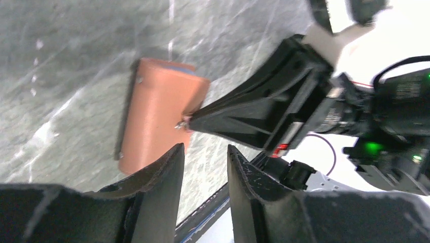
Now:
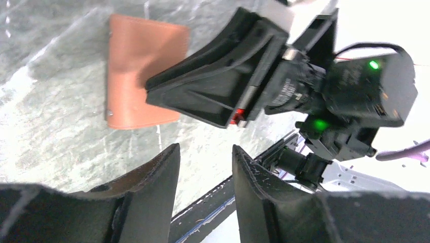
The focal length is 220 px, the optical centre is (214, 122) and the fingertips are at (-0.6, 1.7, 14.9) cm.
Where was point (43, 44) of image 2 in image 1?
[68, 97]
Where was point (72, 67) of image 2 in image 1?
[94, 115]
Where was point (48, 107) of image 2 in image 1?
[67, 157]
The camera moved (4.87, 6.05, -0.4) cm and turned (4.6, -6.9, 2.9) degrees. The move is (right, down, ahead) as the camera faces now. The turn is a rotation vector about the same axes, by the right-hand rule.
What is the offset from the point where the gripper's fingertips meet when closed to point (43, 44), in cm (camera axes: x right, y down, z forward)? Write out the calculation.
Match in image 1: (68, 97)
Lens distortion: small
Corrected for the turn = (68, 97) rotated by (-4.6, 6.9, -2.9) degrees = (103, 122)
Parallax in y = 122 − 44 = 78 px
Pixels from centre = 122 − 122 = 0 px
Depth = (focal length × move down − pixels from centre × move ahead) ÷ parallax = (220 × 6.05 − 0 × (-0.4)) ÷ 78 = (1331 − 0) ÷ 78 = 1331 ÷ 78 = 17.1 cm
Right of the camera ≈ -13.5 cm
Down from the camera ≈ -6.2 cm
From the fingertips = (right, down, depth) − fingertips = (-13.5, -6.2, 17.1) − (-0.6, 1.7, 14.9) = (-12.9, -7.9, 2.2) cm
Between the fingers? no
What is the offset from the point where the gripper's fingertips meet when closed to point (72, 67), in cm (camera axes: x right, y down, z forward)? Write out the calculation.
Match in image 1: (94, 115)
Lens distortion: small
Corrected for the turn = (94, 115) rotated by (-4.6, 6.9, -2.9) degrees = (126, 138)
Parallax in y = 138 − 67 = 71 px
Pixels from centre = 138 − 122 = 16 px
Depth = (focal length × move down − pixels from centre × move ahead) ÷ parallax = (220 × 6.05 − 16 × (-0.4)) ÷ 71 = (1331 − (-6.4)) ÷ 71 = 1337.4 ÷ 71 = 18.8 cm
Right of the camera ≈ -12.3 cm
Down from the camera ≈ -4.8 cm
From the fingertips = (right, down, depth) − fingertips = (-12.3, -4.8, 18.8) − (-0.6, 1.7, 14.9) = (-11.7, -6.5, 3.9) cm
Between the fingers? no
